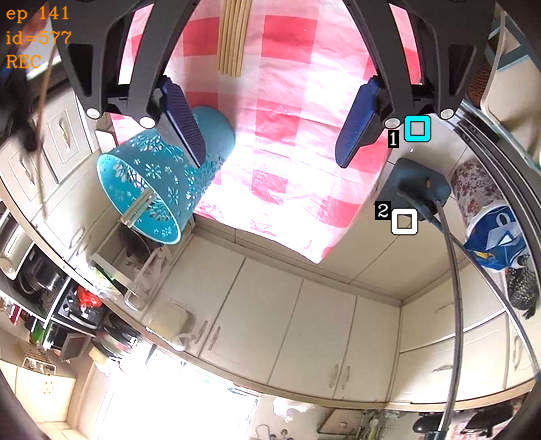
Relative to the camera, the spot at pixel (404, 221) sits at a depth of 78.0 centimetres.
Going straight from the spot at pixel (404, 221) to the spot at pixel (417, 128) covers 42.5 centimetres.
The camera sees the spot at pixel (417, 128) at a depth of 50.3 centimetres.
